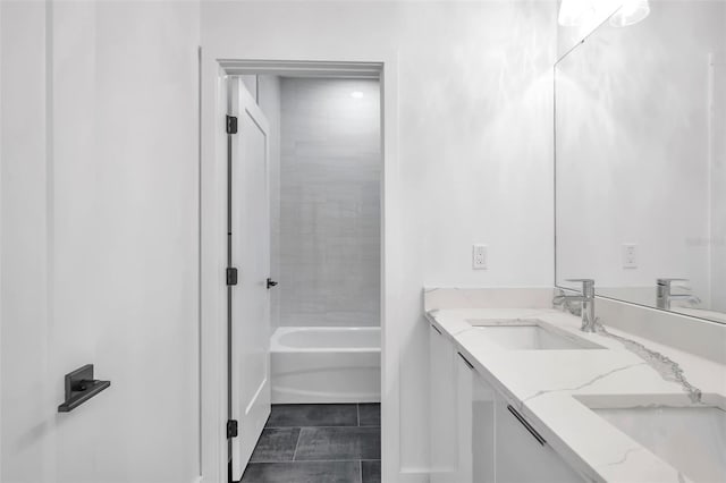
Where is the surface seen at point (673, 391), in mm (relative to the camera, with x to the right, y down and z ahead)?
(672, 326, 847)

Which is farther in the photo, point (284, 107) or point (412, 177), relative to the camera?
point (284, 107)

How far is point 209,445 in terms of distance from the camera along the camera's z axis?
5.87 ft

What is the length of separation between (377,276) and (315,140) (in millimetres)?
1361

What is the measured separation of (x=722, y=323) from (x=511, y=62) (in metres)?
1.38

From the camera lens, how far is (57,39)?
858 mm

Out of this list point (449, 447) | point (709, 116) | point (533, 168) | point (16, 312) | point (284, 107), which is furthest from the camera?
point (284, 107)

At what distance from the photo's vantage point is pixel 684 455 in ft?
2.64

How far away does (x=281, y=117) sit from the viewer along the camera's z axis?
3.56 m

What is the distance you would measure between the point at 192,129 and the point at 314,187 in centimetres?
186

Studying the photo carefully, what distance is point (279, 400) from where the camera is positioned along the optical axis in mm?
2850

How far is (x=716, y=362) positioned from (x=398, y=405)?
118 centimetres

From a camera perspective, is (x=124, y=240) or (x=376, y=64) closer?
(x=124, y=240)

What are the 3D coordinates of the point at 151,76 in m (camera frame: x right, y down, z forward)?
(-0.74, -0.58, 1.37)

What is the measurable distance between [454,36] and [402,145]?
1.91 feet

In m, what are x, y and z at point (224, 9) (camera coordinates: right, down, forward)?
(-0.64, -1.07, 1.80)

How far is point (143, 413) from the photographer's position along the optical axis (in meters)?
1.33

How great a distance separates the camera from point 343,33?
1829mm

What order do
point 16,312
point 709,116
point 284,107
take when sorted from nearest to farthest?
point 16,312, point 709,116, point 284,107

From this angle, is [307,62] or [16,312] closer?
[16,312]

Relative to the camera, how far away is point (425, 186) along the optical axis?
1.87 metres

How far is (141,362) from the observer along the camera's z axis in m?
1.32

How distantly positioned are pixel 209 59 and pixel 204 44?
0.07 meters
